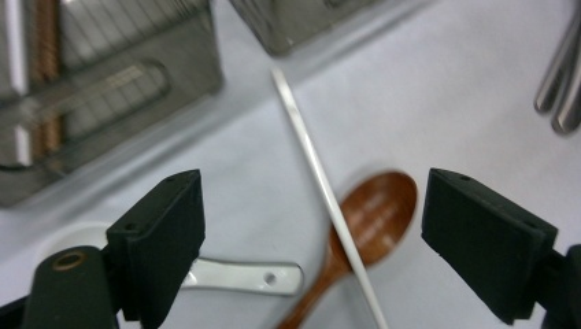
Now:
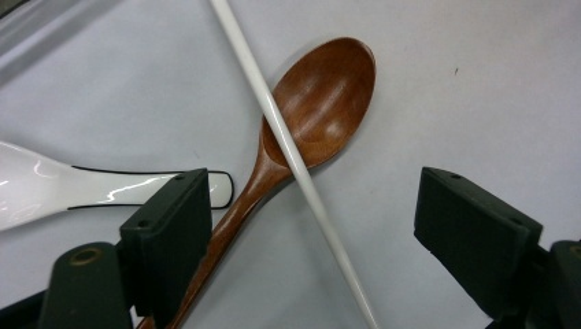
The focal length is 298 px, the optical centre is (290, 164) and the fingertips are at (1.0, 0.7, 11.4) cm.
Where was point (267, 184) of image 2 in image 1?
[330, 277]
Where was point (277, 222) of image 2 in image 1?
[335, 310]
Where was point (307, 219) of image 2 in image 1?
[358, 307]
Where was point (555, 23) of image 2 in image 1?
[546, 162]
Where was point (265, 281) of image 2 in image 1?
out of view
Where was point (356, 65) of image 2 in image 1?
[404, 192]
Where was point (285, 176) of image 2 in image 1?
[345, 271]
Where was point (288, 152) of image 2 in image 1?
[348, 247]
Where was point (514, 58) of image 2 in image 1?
[518, 186]
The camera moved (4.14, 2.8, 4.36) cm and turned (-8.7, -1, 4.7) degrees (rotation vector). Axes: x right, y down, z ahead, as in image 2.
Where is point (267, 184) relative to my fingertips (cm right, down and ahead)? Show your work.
Same point in image 1: (330, 277)
Lens distortion: small
With the camera's turn undone = (330, 277) rotated by (8.7, 1, -4.7) degrees = (340, 224)
Parallax in x = 340 - 267 = 73 px
Pixels from centre = 340 - 290 = 50 px
Depth = (focal length · move right - pixels from centre · move ahead) / parallax = (298 · 4.14 - 50 · 4.36) / 73 = (1233.72 - 218) / 73 = 1015.72 / 73 = 13.9 cm
Right of the camera = (x - centre x) · depth / focal length = (267 - 290) · 13.9 / 298 = -1.1 cm
Down from the camera = (y - centre y) · depth / focal length = (184 - 164) · 13.9 / 298 = 0.9 cm
From the fingertips = (right, down, depth) - fingertips = (-1.1, 0.9, 13.9) - (1.0, 0.7, 11.4) = (-2.1, 0.2, 2.5) cm
Would the fingertips close on that exact spot? no
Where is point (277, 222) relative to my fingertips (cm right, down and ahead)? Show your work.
Same point in image 1: (335, 310)
Lens distortion: small
With the camera's turn undone = (335, 310) rotated by (8.7, 1, -4.7) degrees = (347, 254)
Parallax in x = 347 - 277 = 70 px
Pixels from centre = 347 - 290 = 57 px
Depth = (focal length · move right - pixels from centre · move ahead) / parallax = (298 · 4.14 - 57 · 4.36) / 70 = (1233.72 - 248.52) / 70 = 985.2 / 70 = 14.1 cm
Right of the camera = (x - centre x) · depth / focal length = (277 - 290) · 14.1 / 298 = -0.6 cm
Down from the camera = (y - centre y) · depth / focal length = (222 - 164) · 14.1 / 298 = 2.7 cm
From the fingertips = (right, down, depth) - fingertips = (-0.6, 2.7, 14.1) - (1.0, 0.7, 11.4) = (-1.6, 2.0, 2.7) cm
Would the fingertips close on that exact spot? no
